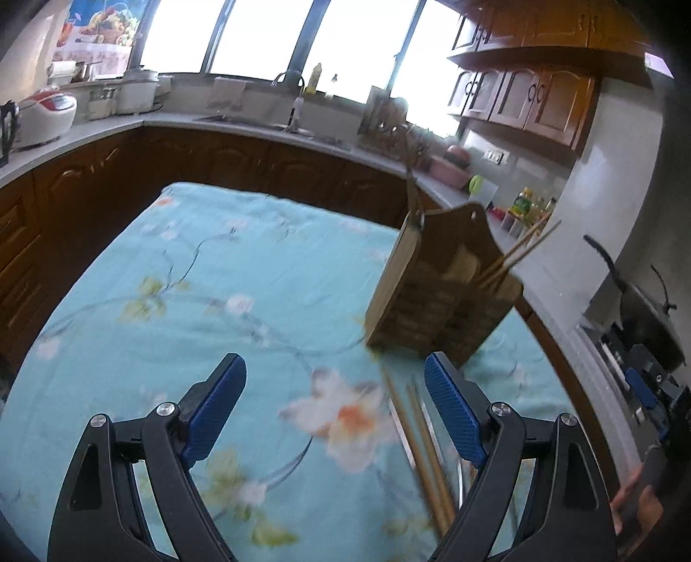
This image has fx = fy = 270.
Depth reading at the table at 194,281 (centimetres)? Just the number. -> 28.3
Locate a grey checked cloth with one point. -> No grey checked cloth in view.
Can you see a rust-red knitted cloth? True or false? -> False.
